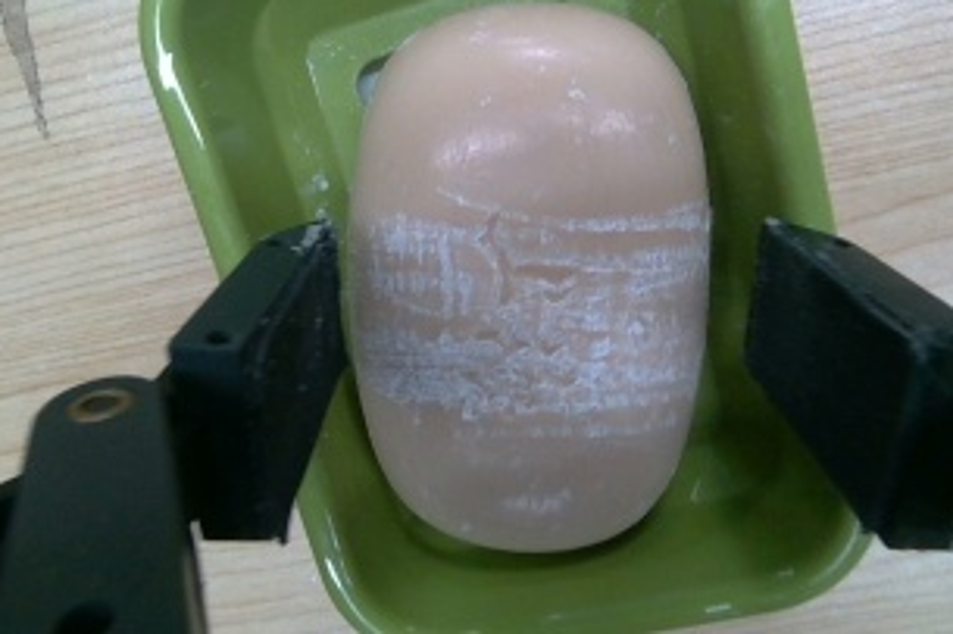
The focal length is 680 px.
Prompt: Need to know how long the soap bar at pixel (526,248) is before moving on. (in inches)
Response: about 3.0 in

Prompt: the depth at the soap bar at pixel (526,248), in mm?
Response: about 86 mm

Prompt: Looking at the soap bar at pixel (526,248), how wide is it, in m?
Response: about 0.048 m

